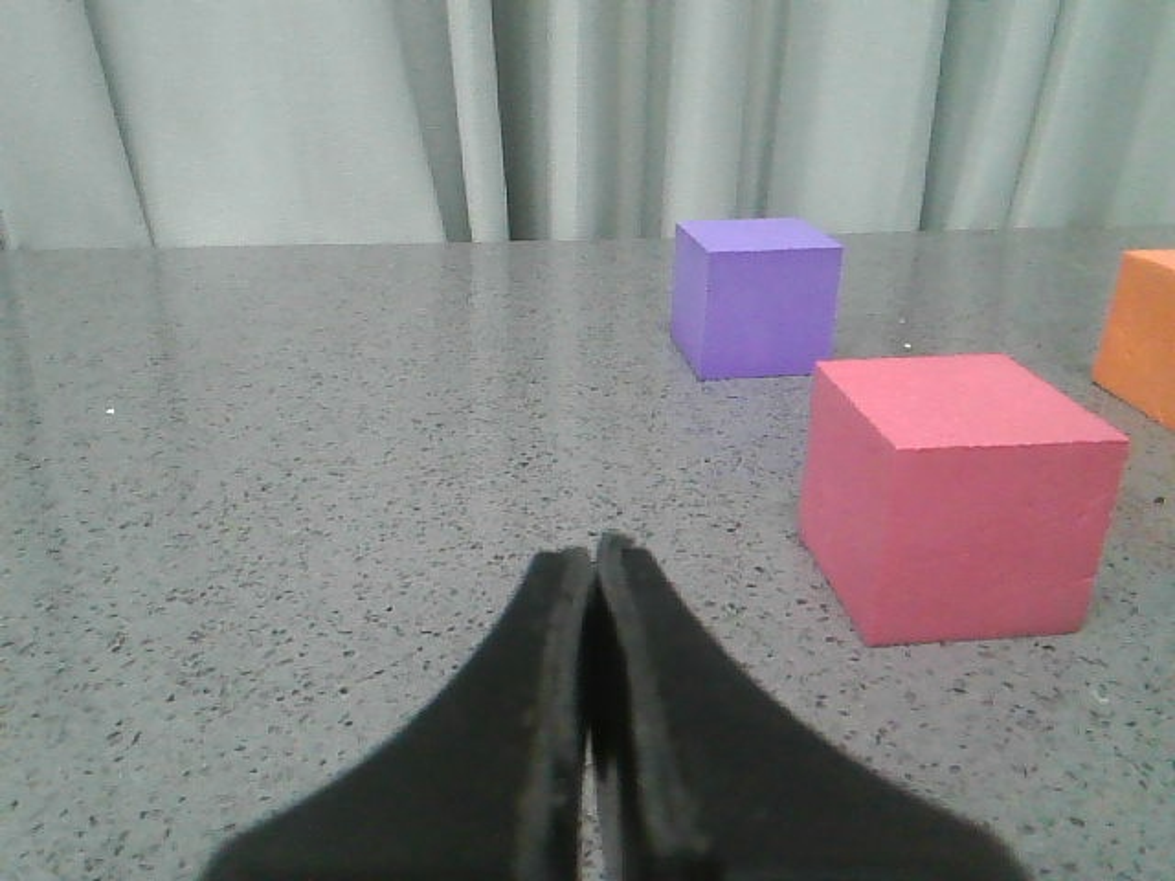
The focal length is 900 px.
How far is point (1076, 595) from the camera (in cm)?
24.0
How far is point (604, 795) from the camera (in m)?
0.098
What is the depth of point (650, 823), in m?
0.066
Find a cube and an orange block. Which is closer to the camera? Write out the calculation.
Cube: pixel (961, 487), depth ≈ 22.3 cm
Orange block: pixel (1135, 356), depth ≈ 37.8 cm
Comparison: 22.3 < 37.8
Closer: cube
